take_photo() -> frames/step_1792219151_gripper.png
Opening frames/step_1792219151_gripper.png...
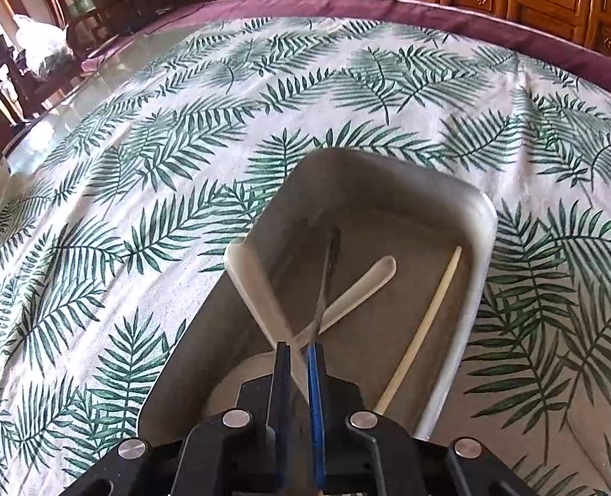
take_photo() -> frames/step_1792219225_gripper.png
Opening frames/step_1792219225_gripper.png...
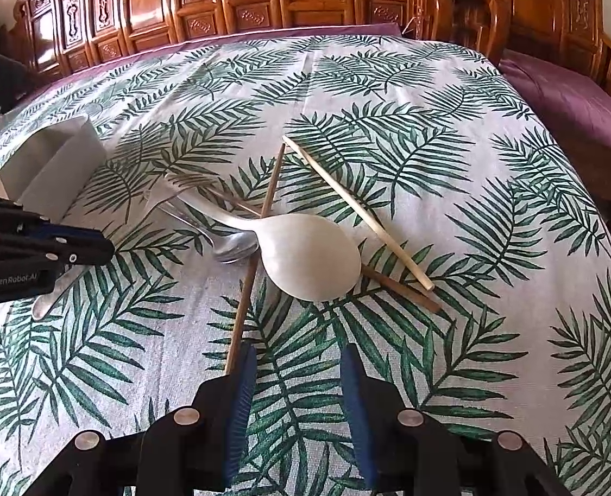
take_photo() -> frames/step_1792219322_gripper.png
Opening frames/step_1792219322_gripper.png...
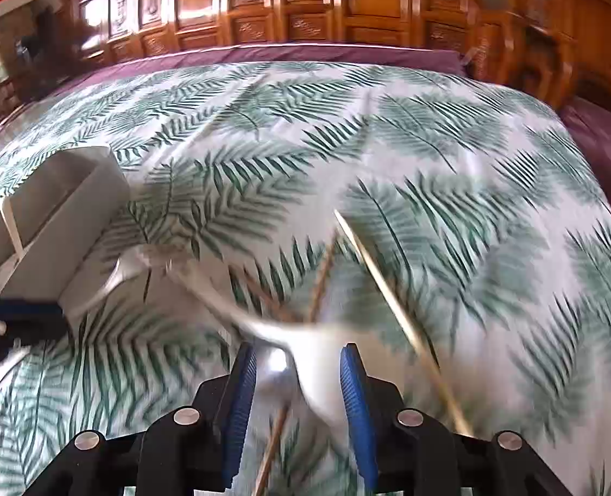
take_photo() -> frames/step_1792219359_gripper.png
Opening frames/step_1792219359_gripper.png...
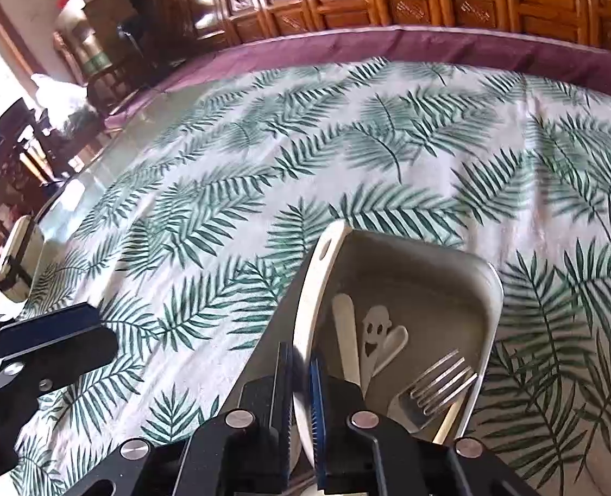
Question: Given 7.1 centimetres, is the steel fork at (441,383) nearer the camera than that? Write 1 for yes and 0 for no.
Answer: 0

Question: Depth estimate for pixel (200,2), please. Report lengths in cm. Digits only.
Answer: 121.8

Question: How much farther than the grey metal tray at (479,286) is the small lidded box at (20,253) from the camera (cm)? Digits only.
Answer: 25.3

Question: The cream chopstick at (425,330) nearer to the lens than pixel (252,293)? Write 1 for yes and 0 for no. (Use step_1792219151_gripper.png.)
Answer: 0

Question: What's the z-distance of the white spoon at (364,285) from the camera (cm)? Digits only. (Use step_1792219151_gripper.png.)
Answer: 19.6

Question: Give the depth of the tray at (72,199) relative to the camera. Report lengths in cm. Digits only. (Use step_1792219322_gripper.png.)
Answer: 22.7

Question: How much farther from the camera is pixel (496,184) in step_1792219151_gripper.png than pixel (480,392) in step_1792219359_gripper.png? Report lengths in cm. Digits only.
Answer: 6.4

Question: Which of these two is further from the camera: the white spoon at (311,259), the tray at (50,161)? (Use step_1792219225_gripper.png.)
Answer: tray

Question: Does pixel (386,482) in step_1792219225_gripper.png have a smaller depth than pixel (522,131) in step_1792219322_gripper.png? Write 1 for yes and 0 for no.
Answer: 1

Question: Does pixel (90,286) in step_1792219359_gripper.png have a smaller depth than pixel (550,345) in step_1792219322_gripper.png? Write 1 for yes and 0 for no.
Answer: 0

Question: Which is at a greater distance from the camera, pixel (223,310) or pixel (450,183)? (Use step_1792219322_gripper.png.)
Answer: pixel (450,183)

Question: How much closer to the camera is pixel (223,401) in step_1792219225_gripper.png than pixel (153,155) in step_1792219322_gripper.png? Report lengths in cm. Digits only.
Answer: 26.6

